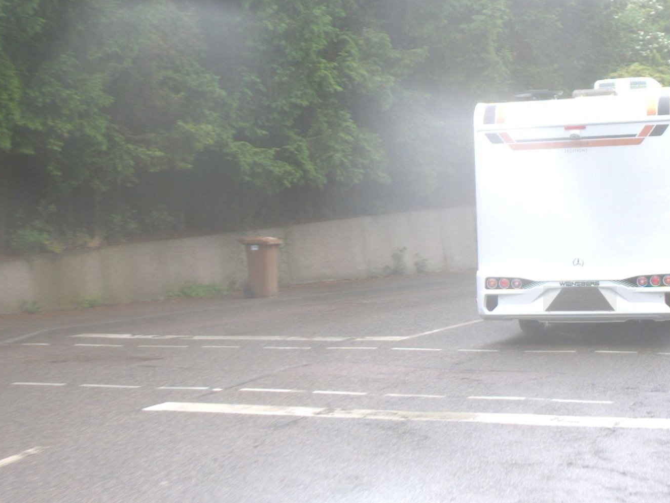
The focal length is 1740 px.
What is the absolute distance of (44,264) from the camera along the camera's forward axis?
23957mm

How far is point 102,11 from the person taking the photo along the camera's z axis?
76.1ft

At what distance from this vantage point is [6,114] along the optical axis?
21452mm

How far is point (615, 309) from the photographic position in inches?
695

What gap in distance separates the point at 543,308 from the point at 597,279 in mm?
627

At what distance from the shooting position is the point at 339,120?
3040 centimetres

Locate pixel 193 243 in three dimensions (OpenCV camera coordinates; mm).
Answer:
(-2257, -132, 27661)

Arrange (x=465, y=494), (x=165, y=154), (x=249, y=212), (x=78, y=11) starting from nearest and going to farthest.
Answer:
(x=465, y=494) < (x=78, y=11) < (x=165, y=154) < (x=249, y=212)

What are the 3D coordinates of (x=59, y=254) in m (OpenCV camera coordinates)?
(-3.91, 0.05, 24.52)

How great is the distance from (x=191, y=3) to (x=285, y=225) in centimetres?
444

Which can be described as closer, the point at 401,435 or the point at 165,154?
the point at 401,435

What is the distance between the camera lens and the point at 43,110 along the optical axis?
25627 millimetres

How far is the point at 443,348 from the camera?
723 inches

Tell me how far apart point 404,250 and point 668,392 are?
64.2 feet

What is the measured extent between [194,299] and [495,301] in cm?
988

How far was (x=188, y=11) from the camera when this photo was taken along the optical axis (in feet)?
82.5

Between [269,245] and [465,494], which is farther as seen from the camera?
[269,245]

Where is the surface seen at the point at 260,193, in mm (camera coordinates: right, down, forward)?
(-1275, -1003, 29975)

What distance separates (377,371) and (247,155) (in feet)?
36.1

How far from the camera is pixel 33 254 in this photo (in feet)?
79.1

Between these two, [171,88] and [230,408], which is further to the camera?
[171,88]

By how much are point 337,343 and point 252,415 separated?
668cm

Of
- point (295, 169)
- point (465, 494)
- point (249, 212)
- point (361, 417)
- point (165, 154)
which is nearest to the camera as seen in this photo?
point (465, 494)
